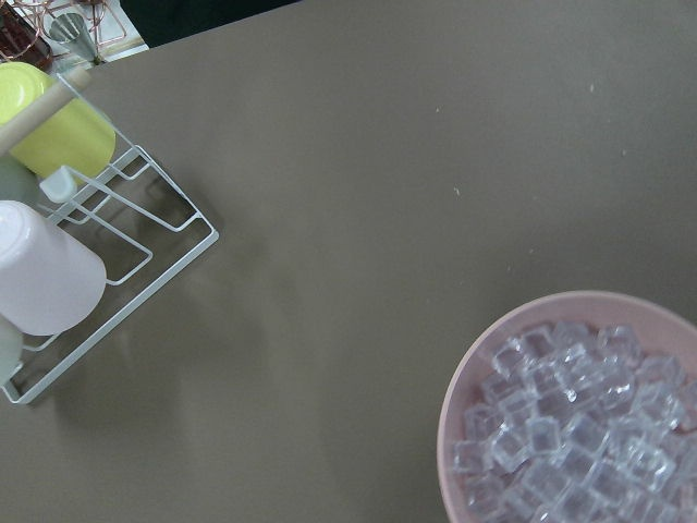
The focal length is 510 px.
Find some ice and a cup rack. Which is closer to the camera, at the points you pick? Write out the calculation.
Ice: pixel (542, 429), depth ≈ 34.5 cm
Cup rack: pixel (156, 233), depth ≈ 48.7 cm
Depths: 34.5 < 48.7
Closer to the camera: ice
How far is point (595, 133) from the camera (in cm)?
47.1
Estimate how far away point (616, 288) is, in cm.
42.9
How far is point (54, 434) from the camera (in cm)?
43.9
